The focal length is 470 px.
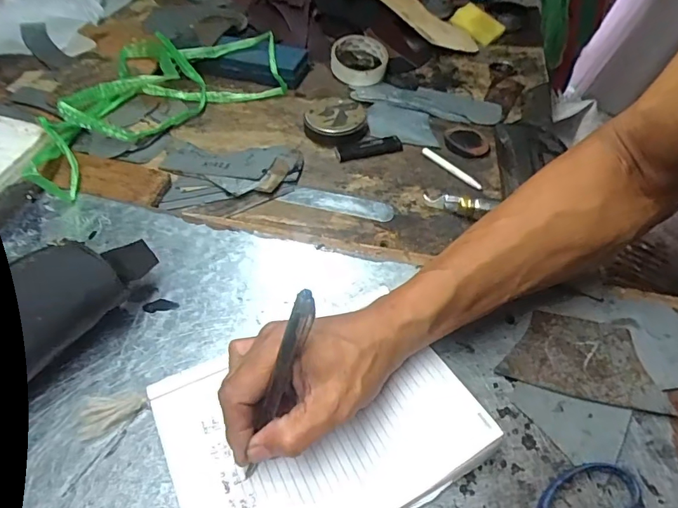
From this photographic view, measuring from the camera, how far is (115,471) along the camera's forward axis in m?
0.307

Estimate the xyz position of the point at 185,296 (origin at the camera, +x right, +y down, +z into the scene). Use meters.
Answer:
(-0.130, 0.036, 0.399)

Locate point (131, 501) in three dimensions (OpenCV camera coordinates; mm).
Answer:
(-131, 155, 295)

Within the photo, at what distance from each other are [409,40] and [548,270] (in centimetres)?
56.3

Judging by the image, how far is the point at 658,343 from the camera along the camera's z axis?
0.354 meters

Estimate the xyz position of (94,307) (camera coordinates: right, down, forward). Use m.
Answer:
(-0.182, 0.040, 0.349)

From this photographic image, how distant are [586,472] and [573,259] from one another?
0.140 meters

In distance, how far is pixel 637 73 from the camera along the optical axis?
1.695 meters

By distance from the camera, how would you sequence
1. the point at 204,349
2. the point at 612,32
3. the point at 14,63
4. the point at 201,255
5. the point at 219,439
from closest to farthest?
the point at 219,439, the point at 204,349, the point at 201,255, the point at 14,63, the point at 612,32

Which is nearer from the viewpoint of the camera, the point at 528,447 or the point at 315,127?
the point at 528,447

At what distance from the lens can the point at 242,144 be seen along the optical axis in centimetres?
57.5

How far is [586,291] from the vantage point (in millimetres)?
390

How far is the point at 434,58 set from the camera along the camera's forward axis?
0.761 metres

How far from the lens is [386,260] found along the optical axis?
0.423 m

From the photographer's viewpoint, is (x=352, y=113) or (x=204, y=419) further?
(x=352, y=113)

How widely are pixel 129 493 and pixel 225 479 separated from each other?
6.1cm

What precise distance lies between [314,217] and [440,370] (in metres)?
0.220

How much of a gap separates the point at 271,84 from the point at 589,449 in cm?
60.3

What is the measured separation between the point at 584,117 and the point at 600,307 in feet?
2.027

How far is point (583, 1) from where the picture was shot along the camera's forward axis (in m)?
0.832

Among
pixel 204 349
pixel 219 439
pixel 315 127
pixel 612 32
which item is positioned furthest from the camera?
pixel 612 32

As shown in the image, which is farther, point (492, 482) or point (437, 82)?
point (437, 82)

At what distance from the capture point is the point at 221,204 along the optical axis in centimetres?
50.4
